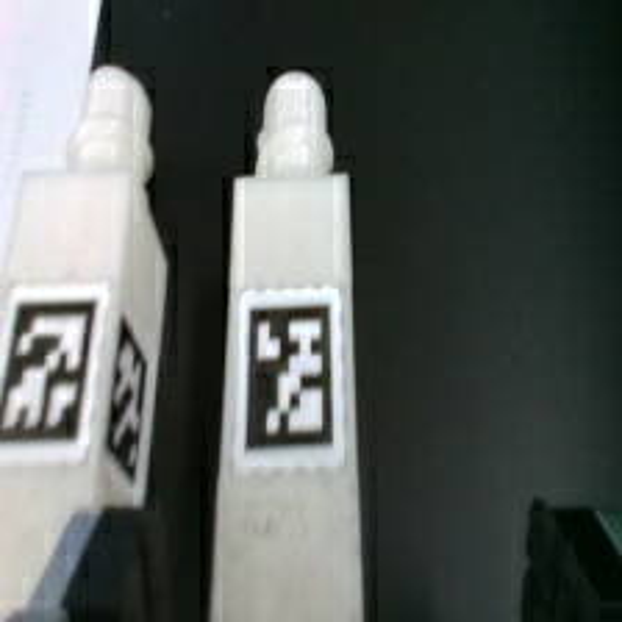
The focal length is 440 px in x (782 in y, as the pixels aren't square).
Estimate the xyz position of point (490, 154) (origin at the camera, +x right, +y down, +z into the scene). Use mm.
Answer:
(61, -30, 153)

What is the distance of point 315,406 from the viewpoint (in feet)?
0.319

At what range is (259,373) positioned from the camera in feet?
0.326

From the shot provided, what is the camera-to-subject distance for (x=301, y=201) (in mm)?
113

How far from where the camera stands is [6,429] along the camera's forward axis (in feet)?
0.317

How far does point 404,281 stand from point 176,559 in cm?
8.1

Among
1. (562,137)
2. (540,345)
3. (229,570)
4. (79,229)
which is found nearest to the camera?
(229,570)

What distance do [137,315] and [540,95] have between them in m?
0.142

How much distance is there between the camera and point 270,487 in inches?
3.63

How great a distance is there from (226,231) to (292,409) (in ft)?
0.196

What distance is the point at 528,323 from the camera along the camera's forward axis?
136 mm

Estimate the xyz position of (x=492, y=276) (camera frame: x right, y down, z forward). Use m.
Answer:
(0.057, -0.005, 0.141)

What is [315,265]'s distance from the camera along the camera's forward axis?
0.352 feet

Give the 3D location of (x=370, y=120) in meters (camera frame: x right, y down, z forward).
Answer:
(0.020, -0.037, 0.157)

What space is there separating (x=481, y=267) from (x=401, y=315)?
28 millimetres

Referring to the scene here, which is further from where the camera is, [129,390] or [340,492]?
[129,390]

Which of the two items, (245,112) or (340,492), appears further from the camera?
(245,112)

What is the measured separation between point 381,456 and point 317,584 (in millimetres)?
44

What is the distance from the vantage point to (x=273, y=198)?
11.3 cm

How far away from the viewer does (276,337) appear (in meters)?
0.102

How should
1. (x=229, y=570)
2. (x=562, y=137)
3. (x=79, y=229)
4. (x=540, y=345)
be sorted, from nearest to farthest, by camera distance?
(x=229, y=570) → (x=79, y=229) → (x=540, y=345) → (x=562, y=137)

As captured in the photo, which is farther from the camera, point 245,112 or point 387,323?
point 245,112

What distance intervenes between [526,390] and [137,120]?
0.125 metres
